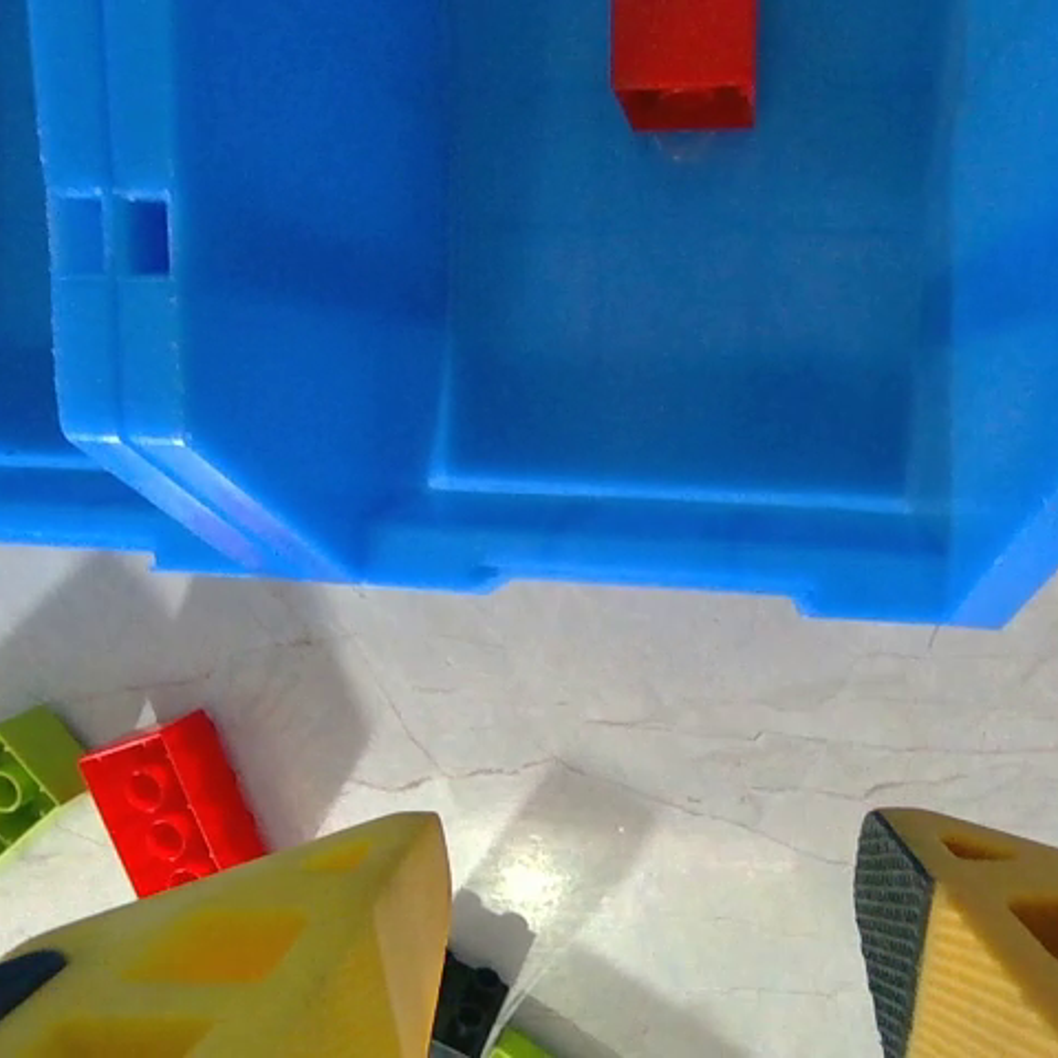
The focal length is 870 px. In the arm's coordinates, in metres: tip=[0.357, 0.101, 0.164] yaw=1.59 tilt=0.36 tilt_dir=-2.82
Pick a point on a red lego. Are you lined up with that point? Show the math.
Red lego: pixel (173, 805)
Going straight down, the gripper lands at: (711, 597)
Offset right in the image ~ -0.158 m
Offset up in the image ~ -0.063 m
Image right, in the arm's axes = (cos(yaw), sin(yaw)) = (cos(1.59), sin(1.59)) = (-0.019, 1.000)
Image up, in the arm's axes = (-sin(yaw), cos(yaw)) = (-1.000, -0.019)
Move = offset right * image right + offset up * image up = -0.158 * (-0.019, 1.000) + (-0.063) * (-1.000, -0.019) = (0.066, -0.157) m
Target = tip + move = (0.357, 0.101) + (0.066, -0.157) = (0.423, -0.056) m
Length of the move = sqrt(0.066**2 + (-0.157)**2) = 0.170 m
Lined up (within 0.02 m)? 0.170 >= 0.02, so no
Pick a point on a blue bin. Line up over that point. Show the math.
Blue bin: pixel (413, 325)
Going straight down, the gripper lands at: (711, 597)
Offset right in the image ~ -0.073 m
Offset up in the image ~ 0.072 m
Image right, in the arm's axes = (cos(yaw), sin(yaw)) = (cos(1.59), sin(1.59)) = (-0.019, 1.000)
Image up, in the arm's axes = (-sin(yaw), cos(yaw)) = (-1.000, -0.019)
Move = offset right * image right + offset up * image up = -0.073 * (-0.019, 1.000) + 0.072 * (-1.000, -0.019) = (-0.071, -0.074) m
Target = tip + move = (0.357, 0.101) + (-0.071, -0.074) = (0.286, 0.027) m
Length of the move = sqrt((-0.071)**2 + (-0.074)**2) = 0.103 m
Lined up before the move (within 0.02 m)? 0.103 >= 0.02, so no
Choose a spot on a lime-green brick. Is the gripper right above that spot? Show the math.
Lime-green brick: pixel (16, 772)
Going straight down, the gripper lands at: (711, 597)
Offset right in the image ~ -0.210 m
Offset up in the image ~ -0.055 m
Image right, in the arm's axes = (cos(yaw), sin(yaw)) = (cos(1.59), sin(1.59)) = (-0.019, 1.000)
Image up, in the arm's axes = (-sin(yaw), cos(yaw)) = (-1.000, -0.019)
Move = offset right * image right + offset up * image up = -0.210 * (-0.019, 1.000) + (-0.055) * (-1.000, -0.019) = (0.059, -0.209) m
Target = tip + move = (0.357, 0.101) + (0.059, -0.209) = (0.416, -0.108) m
Length of the move = sqrt(0.059**2 + (-0.209)**2) = 0.217 m
Lined up (within 0.02 m)? 0.217 >= 0.02, so no
